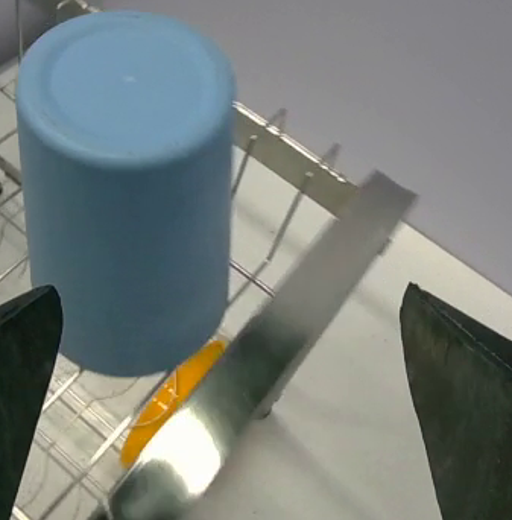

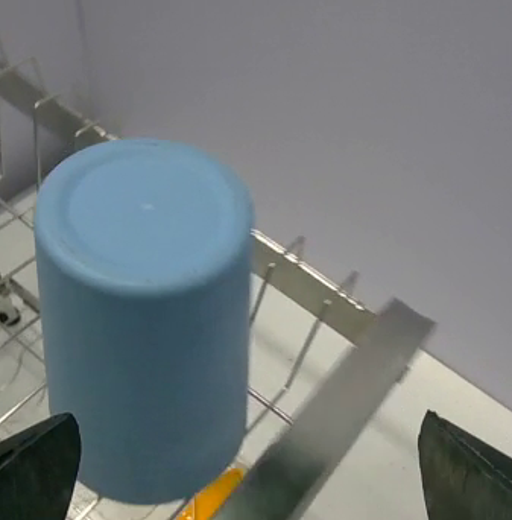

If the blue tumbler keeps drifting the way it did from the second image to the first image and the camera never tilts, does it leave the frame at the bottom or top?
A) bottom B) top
B) top
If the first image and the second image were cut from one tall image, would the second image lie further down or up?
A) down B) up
B) up
